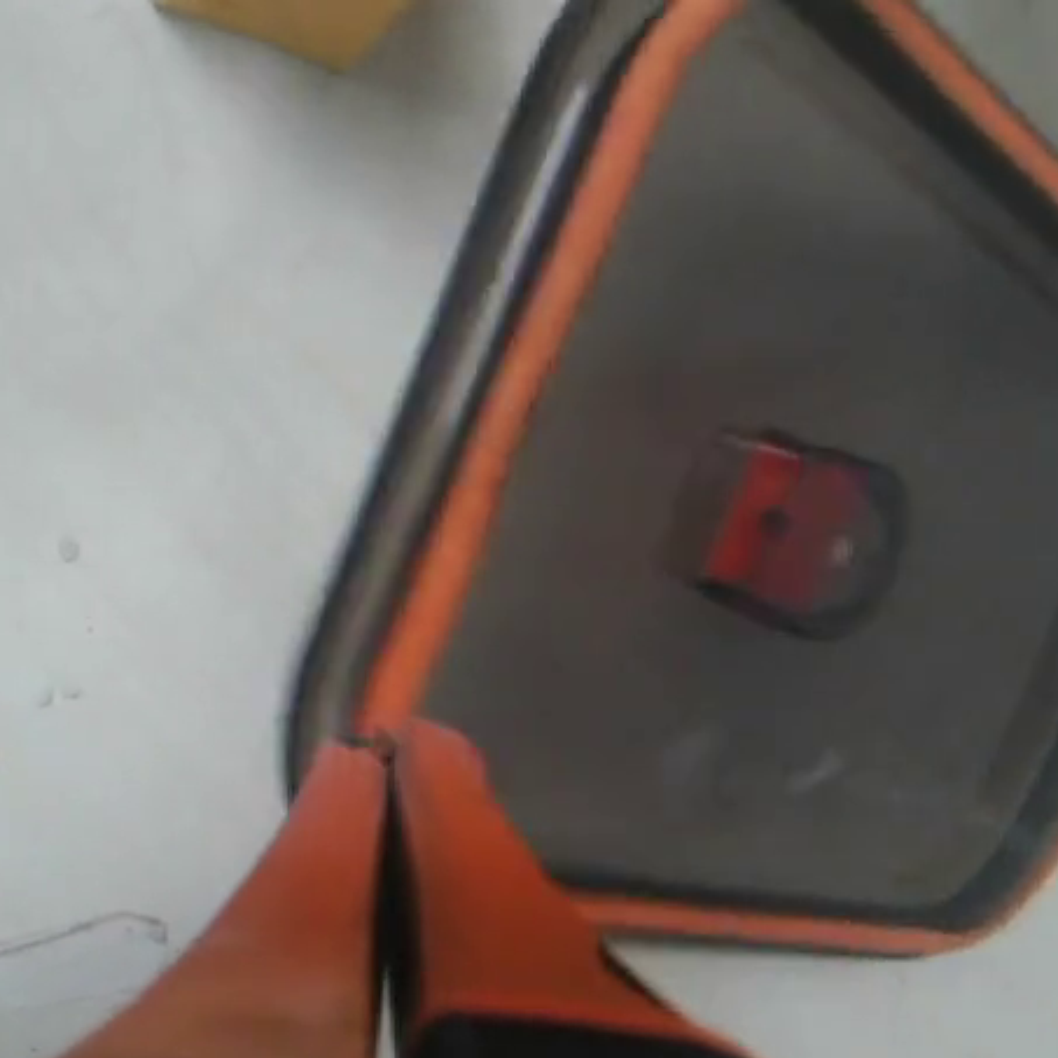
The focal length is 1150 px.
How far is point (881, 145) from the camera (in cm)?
22.1
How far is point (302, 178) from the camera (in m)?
0.190
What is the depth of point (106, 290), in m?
0.187
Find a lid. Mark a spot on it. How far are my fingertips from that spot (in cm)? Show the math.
Where the fingertips would meet: pixel (392, 819), depth ≈ 12.0 cm
Lid: pixel (587, 468), depth ≈ 21.8 cm
Ahead = object depth - fingertip depth = 21.8 - 12.0 = 9.8 cm
Right of the fingertips ≈ 3.6 cm
Down from the fingertips ≈ -4.0 cm
Straight-line distance = sqrt(ahead^2 + right^2 + down^2) = sqrt(9.8^2 + 3.6^2 + (-4.0)^2) = 11.2 cm
